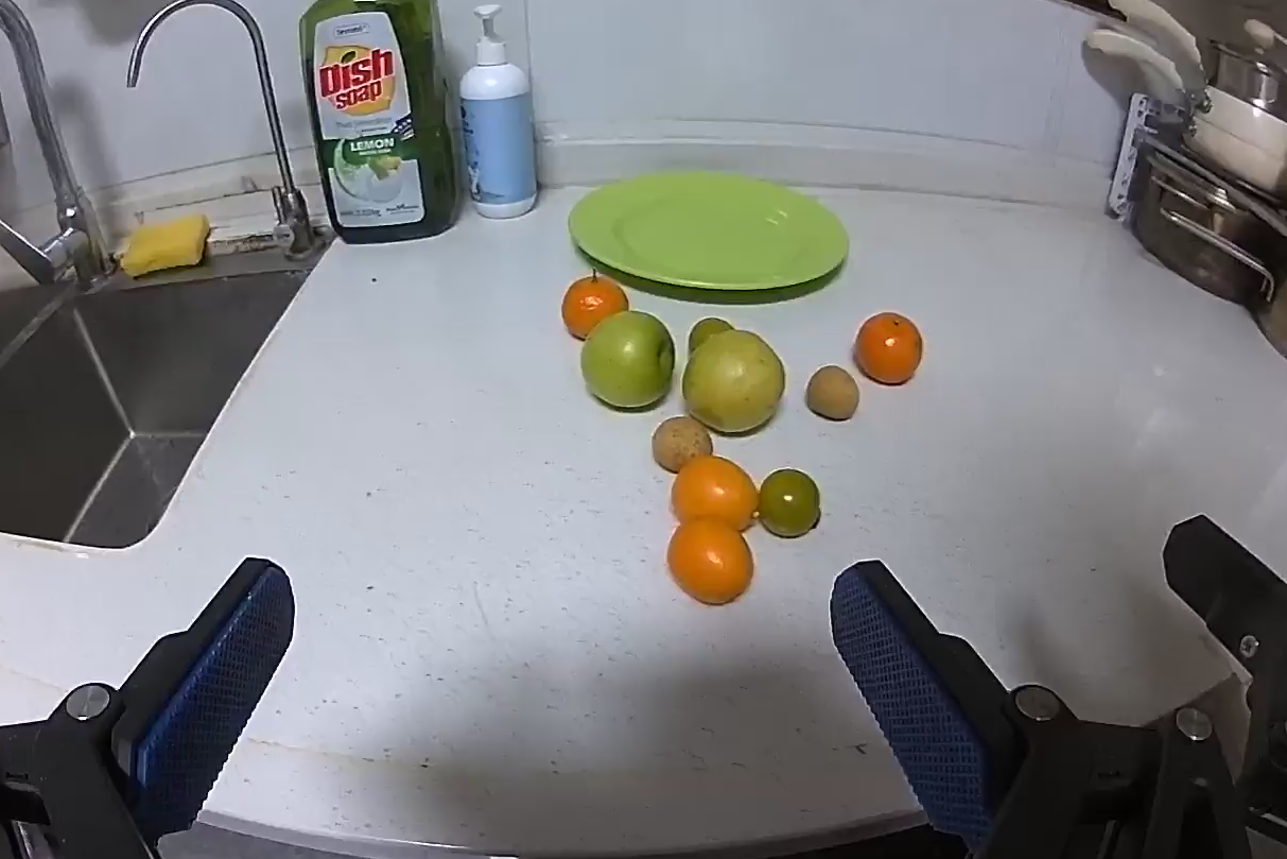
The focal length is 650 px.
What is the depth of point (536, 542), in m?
0.278
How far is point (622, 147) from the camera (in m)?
0.604
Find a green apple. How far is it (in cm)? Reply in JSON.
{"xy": [625, 355], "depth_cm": 32.2}
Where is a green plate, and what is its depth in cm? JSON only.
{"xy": [708, 230], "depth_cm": 52.0}
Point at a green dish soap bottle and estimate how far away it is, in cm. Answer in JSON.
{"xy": [371, 34], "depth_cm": 43.2}
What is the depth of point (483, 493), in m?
0.304
